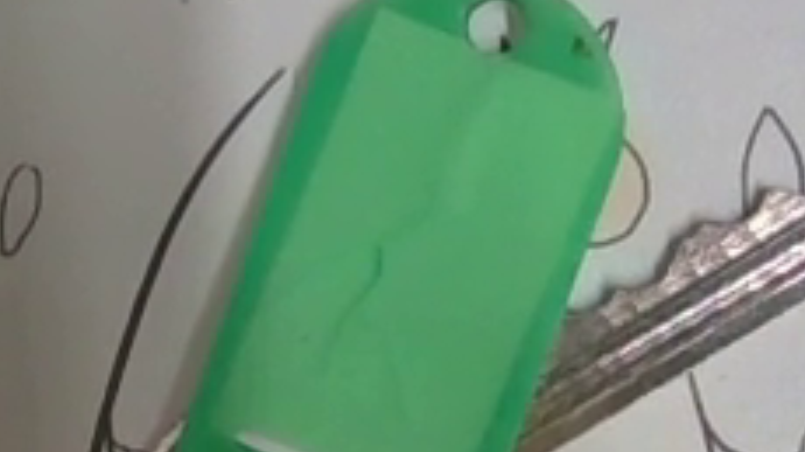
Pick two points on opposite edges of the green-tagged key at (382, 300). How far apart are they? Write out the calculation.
Real span ≈ 2.2 cm
Edges: (242, 251), (546, 358)
Span in pixels = √((546 - 242)² + (358 - 251)²) = 322 px
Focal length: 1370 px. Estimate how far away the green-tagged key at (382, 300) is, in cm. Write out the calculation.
Distance from the camera = focal length · real span / span in pixels = 1370 · 2.2 / 322 = 9.4 cm
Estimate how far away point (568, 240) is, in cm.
9.3
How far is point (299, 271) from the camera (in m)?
0.10
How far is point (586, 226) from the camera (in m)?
0.09
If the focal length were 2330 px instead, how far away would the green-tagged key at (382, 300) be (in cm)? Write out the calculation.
Distance from the camera = focal length · real span / span in pixels = 2330 · 2.2 / 322 = 15.9 cm
